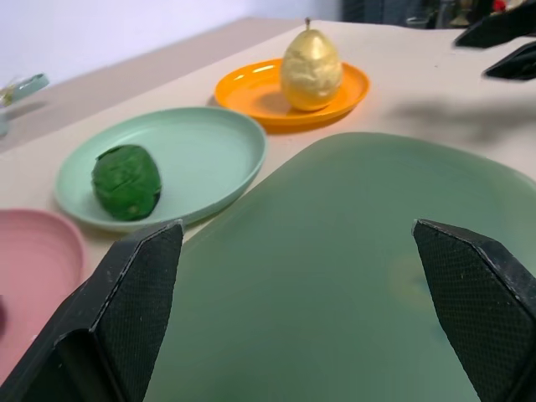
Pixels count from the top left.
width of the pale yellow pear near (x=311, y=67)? ~7.2cm
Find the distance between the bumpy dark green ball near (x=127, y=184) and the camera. ~25.2cm
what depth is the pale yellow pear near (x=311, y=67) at ~35.2cm
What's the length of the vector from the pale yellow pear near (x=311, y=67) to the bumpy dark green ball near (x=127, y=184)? ~22.5cm
